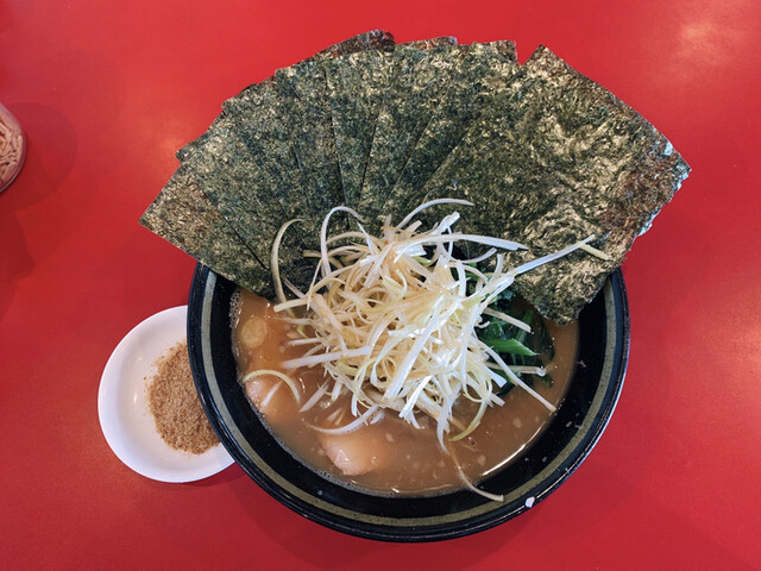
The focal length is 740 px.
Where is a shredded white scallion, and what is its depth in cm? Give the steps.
Position in the image: (408, 320)
Opposite edges: (275, 308), (605, 256)
Size in pixels = sqrt((605 - 275)**2 + (308 - 256)**2) = 334 px
Physical size ~ 16.4 cm
Depth = focal length * physical size / size in pixels = 740 * 16.4 / 334 = 36.3 cm
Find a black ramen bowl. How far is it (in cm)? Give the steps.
Position in the image: (409, 512)
Opposite edges: (213, 426), (598, 433)
Size in pixels = sqrt((598 - 213)**2 + (433 - 426)**2) = 385 px
Physical size ~ 18.0 cm
Depth = focal length * physical size / size in pixels = 740 * 18.0 / 385 = 34.6 cm
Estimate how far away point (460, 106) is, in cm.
36.3
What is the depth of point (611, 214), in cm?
34.4
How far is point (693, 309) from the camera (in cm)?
41.1
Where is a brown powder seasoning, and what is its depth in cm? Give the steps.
Position in the image: (178, 403)
Opposite edges: (165, 353), (192, 452)
Size in pixels = sqrt((192 - 165)**2 + (452 - 353)**2) = 103 px
Physical size ~ 5.4 cm
Depth = focal length * physical size / size in pixels = 740 * 5.4 / 103 = 38.8 cm
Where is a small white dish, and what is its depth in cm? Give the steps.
Position in the image: (134, 406)
Opposite edges: (133, 328), (163, 481)
Size in pixels = sqrt((163 - 133)**2 + (481 - 328)**2) = 156 px
Physical size ~ 8.2 cm
Depth = focal length * physical size / size in pixels = 740 * 8.2 / 156 = 38.9 cm
